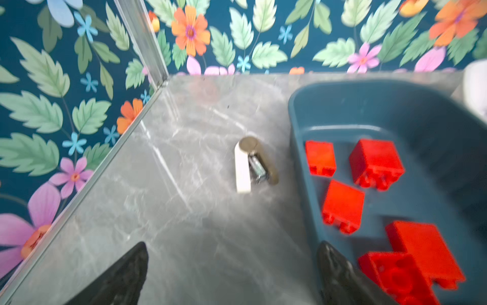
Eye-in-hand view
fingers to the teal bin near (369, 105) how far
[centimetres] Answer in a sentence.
The straight-line distance between the gripper tips and the teal bin near (369, 105) is 24.8 cm.
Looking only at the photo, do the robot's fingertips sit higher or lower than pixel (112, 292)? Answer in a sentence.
The robot's fingertips are higher in the photo.
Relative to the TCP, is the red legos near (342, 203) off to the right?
yes
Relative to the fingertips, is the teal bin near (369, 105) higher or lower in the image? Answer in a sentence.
The teal bin near (369, 105) is higher in the image.
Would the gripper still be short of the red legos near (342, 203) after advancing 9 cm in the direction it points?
no
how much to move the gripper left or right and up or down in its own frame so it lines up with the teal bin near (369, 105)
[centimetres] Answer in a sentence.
The alignment correction needed for the teal bin near (369, 105) in the end effector's frame is 17.8 cm to the right and 3.9 cm up.
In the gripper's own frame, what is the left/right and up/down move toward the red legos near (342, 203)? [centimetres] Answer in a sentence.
To line the gripper up with the red legos near (342, 203) in its own frame, it should move 10.5 cm to the right and 3.0 cm down.
